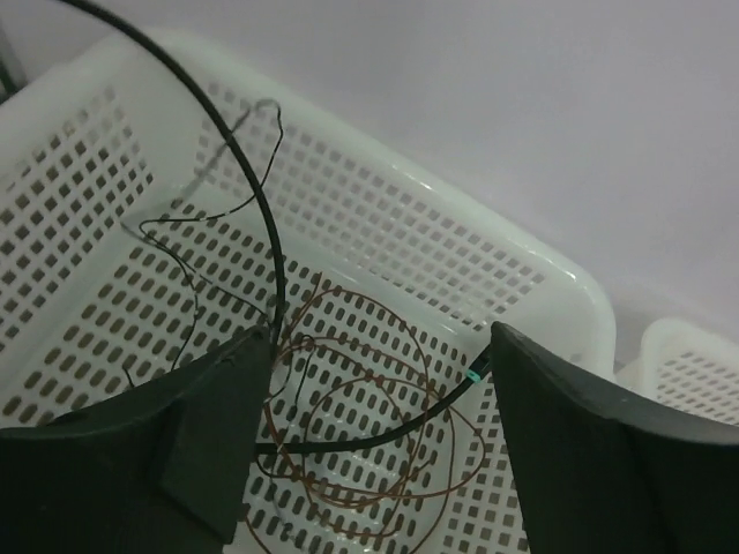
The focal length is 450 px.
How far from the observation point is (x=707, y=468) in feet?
0.163

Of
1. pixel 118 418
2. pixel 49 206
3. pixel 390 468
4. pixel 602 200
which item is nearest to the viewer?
pixel 118 418

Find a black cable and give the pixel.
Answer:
[273,231]

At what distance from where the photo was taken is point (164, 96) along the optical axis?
0.269 meters

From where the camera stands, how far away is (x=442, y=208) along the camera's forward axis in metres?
0.286

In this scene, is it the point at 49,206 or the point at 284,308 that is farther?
the point at 284,308

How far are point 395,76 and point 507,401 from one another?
0.187 metres

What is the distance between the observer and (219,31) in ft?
0.826

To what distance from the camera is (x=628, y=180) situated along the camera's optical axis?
0.255 m

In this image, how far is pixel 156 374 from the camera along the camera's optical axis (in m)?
0.278

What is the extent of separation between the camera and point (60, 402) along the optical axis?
256 mm

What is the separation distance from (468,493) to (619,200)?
0.209 metres

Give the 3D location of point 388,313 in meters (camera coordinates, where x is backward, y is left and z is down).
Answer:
(-0.347, -0.010, 0.027)

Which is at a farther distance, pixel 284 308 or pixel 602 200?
pixel 284 308

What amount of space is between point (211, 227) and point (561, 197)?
24.0 cm

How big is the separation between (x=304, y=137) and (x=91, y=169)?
125 millimetres

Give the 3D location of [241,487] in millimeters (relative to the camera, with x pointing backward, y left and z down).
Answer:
(-119, 35, 56)

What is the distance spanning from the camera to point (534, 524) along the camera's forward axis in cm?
10.6
